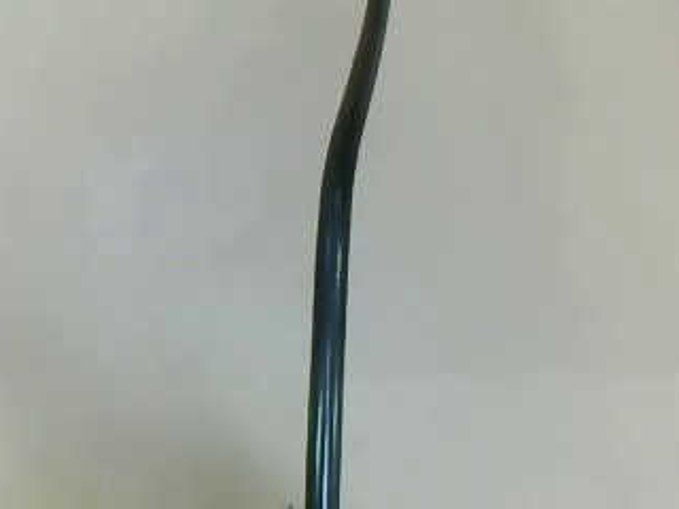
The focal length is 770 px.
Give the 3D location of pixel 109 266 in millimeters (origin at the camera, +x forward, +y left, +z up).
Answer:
(276, 85, -3)

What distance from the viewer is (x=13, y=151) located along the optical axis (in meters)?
0.275

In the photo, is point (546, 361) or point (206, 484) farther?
point (546, 361)

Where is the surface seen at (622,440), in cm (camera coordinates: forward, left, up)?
(30.4, -12.1, -7.6)

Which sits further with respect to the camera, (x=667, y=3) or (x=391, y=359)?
(x=667, y=3)

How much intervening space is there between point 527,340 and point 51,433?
188 mm

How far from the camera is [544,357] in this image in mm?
302

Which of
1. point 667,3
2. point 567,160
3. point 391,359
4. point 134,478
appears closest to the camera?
point 134,478

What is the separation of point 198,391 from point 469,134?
0.148m

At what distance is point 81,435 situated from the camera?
10.42 inches

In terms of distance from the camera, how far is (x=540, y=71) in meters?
0.320

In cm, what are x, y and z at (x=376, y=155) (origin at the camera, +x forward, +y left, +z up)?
(30.1, -1.5, 3.9)

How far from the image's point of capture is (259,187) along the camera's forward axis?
291mm

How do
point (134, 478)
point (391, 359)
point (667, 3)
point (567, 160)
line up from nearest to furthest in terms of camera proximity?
point (134, 478), point (391, 359), point (567, 160), point (667, 3)

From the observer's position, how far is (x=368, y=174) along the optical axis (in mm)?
299

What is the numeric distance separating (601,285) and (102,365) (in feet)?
0.666

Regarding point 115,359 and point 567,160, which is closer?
point 115,359

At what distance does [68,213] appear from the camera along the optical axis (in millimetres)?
276

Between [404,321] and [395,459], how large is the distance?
0.173ft

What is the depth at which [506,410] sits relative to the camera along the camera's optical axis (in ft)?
0.971

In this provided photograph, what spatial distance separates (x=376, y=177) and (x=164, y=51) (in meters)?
0.097

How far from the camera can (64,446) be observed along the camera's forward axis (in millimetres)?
263

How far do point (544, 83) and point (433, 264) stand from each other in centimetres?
9.6
